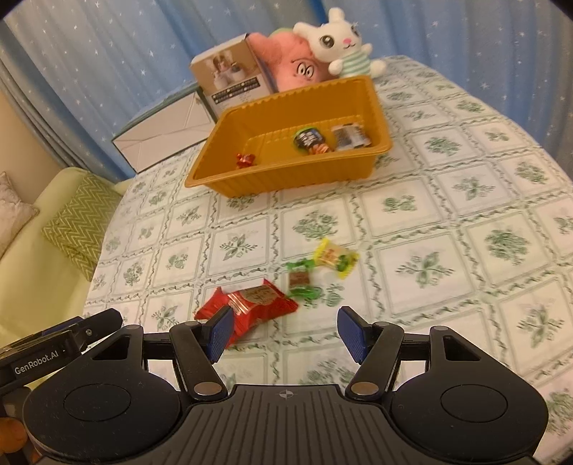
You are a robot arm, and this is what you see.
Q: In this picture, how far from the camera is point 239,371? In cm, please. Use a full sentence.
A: Looking through the camera, point 239,371 is about 23.3 centimeters away.
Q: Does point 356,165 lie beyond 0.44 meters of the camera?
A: No.
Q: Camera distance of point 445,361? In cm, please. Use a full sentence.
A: The camera is separated from point 445,361 by 6.2 centimeters.
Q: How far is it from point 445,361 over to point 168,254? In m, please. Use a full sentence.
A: In the real scene, point 445,361 and point 168,254 are separated by 0.381 meters, point to point.
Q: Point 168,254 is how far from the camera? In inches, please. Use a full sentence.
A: Point 168,254 is at a depth of 14.6 inches.
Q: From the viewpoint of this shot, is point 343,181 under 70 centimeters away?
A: Yes.
